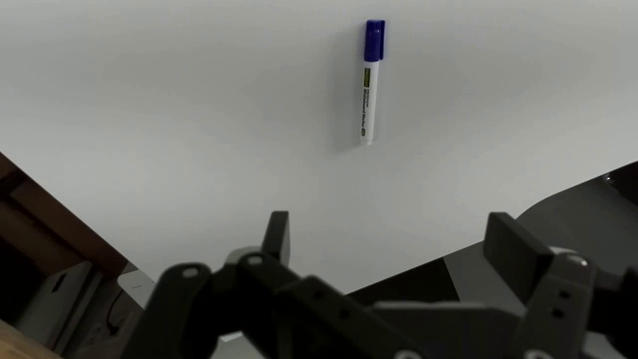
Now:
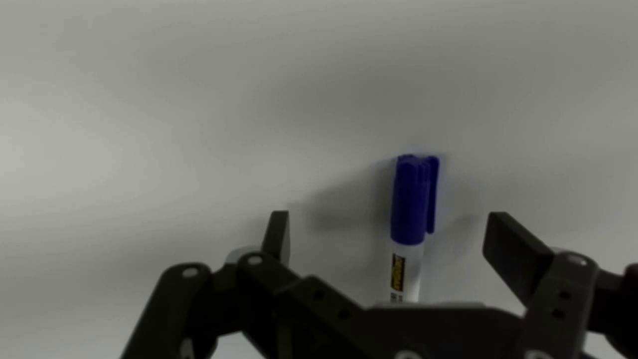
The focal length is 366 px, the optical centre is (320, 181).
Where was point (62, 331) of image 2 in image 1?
[194, 123]
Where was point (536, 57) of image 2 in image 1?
out of view
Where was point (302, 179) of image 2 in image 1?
[323, 31]
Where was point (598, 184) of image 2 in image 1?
[454, 33]
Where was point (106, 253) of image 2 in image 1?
[225, 74]
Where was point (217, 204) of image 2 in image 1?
[282, 45]
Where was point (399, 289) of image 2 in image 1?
[367, 86]
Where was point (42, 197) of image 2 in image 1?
[196, 42]
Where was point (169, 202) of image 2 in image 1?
[259, 44]
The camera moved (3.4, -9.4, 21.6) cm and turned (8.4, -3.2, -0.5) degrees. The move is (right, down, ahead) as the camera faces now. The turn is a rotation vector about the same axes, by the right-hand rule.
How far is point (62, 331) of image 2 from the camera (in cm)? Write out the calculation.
Match in image 1: (194, 123)
Lens distortion: small
Without the rotation = (194, 123) rotated by (-8.4, 3.2, 0.5) degrees = (218, 177)
Parallax in x = 218 − 62 = 156 px
Pixels from centre = 218 − 320 = -102 px
Depth = (focal length × move right − pixels from centre × move ahead) ÷ parallax = (366 × 3.4 − (-102) × 21.6) ÷ 156 = (1244.4 − (-2203.2)) ÷ 156 = 3447.6 ÷ 156 = 22.1 cm
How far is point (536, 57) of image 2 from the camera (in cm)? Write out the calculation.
Match in image 1: out of view, so can't triangulate
Depth by eye ≈ 14.2 cm
